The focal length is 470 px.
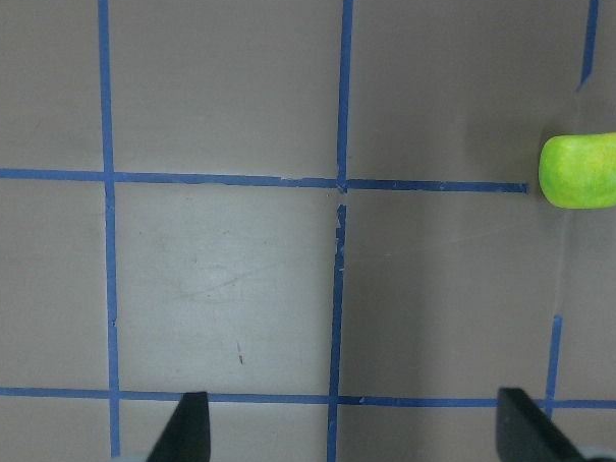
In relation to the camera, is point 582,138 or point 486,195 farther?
point 486,195

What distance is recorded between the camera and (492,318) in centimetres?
50.5

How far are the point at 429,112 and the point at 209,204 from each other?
243mm

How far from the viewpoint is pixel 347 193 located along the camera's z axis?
1.599ft

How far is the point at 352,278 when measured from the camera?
19.69 inches

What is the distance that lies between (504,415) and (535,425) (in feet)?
0.064

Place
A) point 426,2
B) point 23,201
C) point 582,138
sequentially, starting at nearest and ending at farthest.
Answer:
point 582,138 → point 426,2 → point 23,201

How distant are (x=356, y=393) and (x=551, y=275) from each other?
24.4cm

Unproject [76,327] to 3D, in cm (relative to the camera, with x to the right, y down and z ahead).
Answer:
(-24.8, 10.3, 50.9)

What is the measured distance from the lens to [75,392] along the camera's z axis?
0.520 metres

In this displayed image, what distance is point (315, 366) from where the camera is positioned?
1.689ft

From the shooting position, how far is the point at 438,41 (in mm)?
465

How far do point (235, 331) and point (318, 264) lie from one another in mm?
115

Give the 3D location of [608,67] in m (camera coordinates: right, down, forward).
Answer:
(0.301, -0.164, 0.468)

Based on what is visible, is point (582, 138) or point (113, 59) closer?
point (582, 138)

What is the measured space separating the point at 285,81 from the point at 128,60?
0.156 meters

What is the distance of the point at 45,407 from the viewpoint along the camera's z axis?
0.522 metres

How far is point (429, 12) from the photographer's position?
0.461m

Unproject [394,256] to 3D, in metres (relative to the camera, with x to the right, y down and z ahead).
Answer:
(0.091, 0.027, 0.496)

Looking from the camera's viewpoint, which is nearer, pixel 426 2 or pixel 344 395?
pixel 426 2

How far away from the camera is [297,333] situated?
509 mm

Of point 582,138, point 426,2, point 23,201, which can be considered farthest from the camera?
point 23,201

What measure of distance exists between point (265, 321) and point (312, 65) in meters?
0.269
